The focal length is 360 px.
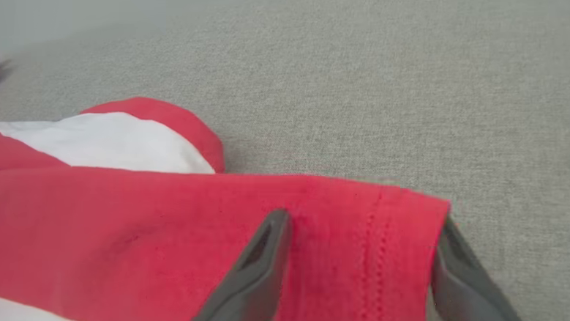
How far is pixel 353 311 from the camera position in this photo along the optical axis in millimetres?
91

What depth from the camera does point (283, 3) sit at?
286 mm

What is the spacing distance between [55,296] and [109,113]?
8.2cm

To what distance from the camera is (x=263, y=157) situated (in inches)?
7.60

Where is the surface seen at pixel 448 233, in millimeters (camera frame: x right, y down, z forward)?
(42, 19, 88)

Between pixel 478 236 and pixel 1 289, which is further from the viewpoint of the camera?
pixel 1 289

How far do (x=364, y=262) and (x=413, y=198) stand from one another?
0.022 meters

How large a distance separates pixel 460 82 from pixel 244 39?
160 millimetres

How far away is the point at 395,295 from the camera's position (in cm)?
8.7

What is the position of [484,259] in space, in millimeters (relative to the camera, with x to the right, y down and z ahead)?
(72, 36, 122)

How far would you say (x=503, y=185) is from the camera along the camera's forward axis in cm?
13.3

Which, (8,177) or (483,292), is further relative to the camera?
(8,177)

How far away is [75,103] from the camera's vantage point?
30.5 cm

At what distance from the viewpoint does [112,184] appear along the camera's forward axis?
0.144m

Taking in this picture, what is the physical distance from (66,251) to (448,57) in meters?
0.192

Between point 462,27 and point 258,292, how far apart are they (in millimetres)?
187

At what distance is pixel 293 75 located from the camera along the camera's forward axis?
22.3 cm

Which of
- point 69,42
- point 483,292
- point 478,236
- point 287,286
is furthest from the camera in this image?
point 69,42

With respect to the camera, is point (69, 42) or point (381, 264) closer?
point (381, 264)

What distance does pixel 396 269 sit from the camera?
88 millimetres

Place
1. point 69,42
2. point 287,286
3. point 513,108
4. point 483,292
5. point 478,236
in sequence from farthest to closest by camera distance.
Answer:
point 69,42, point 513,108, point 478,236, point 287,286, point 483,292

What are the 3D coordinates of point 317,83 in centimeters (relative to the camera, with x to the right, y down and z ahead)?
(1.9, -4.4, 21.0)

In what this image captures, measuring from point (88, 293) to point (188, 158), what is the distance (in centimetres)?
5.9
